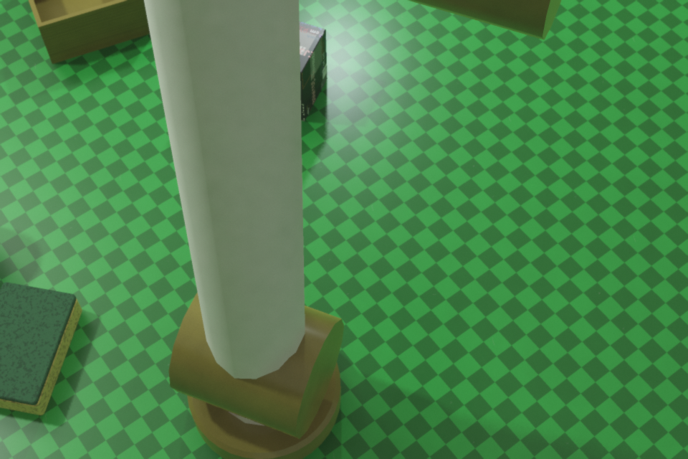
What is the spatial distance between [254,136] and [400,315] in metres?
0.438

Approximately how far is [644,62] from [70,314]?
0.663 metres

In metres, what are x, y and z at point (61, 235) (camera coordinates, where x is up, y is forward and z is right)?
(-0.006, 1.006, -0.279)

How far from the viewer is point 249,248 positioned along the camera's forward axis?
0.640m

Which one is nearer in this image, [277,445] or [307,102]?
[277,445]

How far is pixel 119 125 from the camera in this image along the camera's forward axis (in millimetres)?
1076

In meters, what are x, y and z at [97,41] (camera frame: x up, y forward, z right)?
(0.206, 1.120, -0.272)

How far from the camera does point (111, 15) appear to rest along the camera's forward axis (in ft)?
3.598

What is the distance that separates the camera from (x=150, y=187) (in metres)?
1.035

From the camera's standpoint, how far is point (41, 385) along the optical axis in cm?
89.2

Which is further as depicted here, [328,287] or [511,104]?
[511,104]

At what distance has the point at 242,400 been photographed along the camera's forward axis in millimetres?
797

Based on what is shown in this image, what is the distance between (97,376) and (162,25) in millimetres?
509

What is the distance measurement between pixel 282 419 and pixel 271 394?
2.3 centimetres

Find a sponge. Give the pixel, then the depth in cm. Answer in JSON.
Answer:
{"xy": [33, 343], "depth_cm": 91.2}

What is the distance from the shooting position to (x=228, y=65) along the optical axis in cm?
50.5

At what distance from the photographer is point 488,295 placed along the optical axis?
0.970 meters

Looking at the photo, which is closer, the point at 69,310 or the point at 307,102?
the point at 69,310
